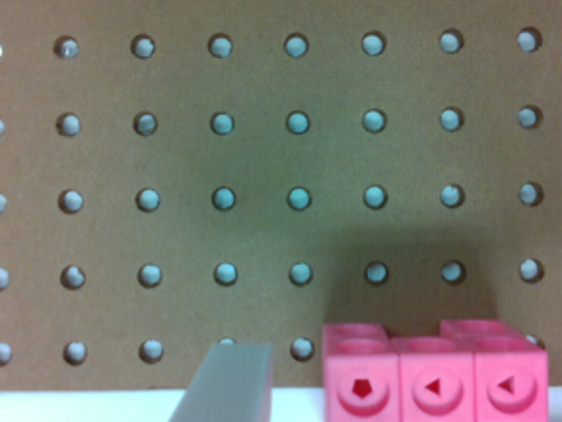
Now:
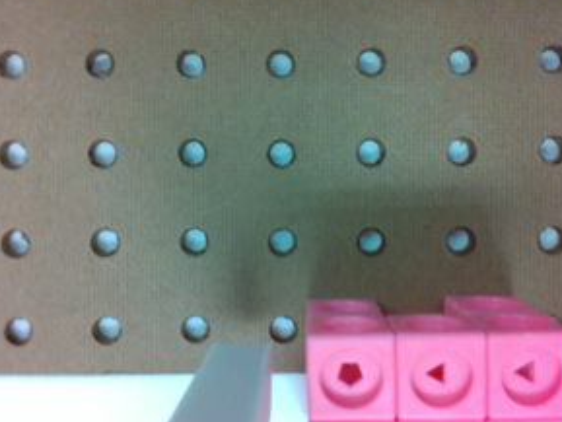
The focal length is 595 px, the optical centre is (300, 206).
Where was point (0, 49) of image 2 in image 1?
[59, 112]
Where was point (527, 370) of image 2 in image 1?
[509, 384]
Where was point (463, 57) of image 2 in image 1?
[453, 115]
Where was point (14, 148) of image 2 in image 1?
[71, 196]
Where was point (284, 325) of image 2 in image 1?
[303, 346]
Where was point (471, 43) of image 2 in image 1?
[459, 104]
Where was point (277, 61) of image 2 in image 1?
[294, 120]
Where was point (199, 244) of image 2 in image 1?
[229, 276]
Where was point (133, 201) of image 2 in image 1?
[173, 240]
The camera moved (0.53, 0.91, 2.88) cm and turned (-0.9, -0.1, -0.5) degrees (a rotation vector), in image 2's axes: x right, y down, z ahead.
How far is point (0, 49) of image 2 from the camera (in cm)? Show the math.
Same point in image 1: (59, 112)
Lens distortion: small
Without the rotation = (59, 112) rotated by (0.9, 0.1, 0.5) degrees = (60, 100)
Shift in x = 60 - 0 = 60 px
Pixels from centre = 60 - 300 = -240 px
Depth = (focal length · move right - pixels from centre · move ahead) / shift = (595 · 0.53 - (-240) · 2.88) / 60 = (315.35 - (-691.2)) / 60 = 1006.55 / 60 = 16.8 cm
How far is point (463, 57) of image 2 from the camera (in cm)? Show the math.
Same point in image 1: (453, 115)
Lens distortion: small
Without the rotation = (453, 115) rotated by (0.9, 0.1, 0.5) degrees = (455, 107)
Shift in y = 107 - 57 = 50 px
Pixels from centre = 107 - 206 = -99 px
Depth = (focal length · move down - pixels from centre · move ahead) / shift = (595 · 0.91 - (-99) · 2.88) / 50 = (541.45 - (-285.12)) / 50 = 826.57 / 50 = 16.5 cm
